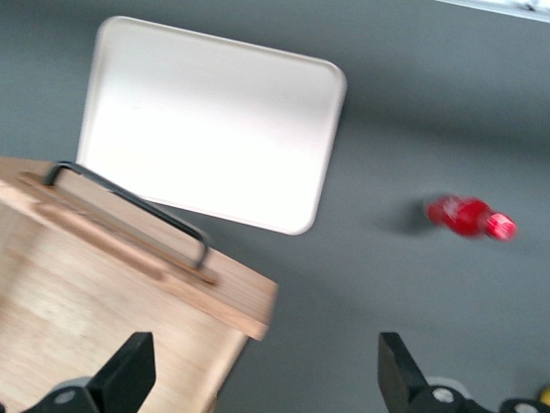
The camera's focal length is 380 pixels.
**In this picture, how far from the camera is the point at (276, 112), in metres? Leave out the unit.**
0.599

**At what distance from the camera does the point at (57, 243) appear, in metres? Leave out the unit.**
0.418

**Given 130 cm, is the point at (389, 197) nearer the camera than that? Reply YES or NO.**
YES

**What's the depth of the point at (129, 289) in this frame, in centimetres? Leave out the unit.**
42.0

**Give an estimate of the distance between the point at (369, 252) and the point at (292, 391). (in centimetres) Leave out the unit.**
26.8

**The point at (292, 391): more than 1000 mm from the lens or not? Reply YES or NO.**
NO

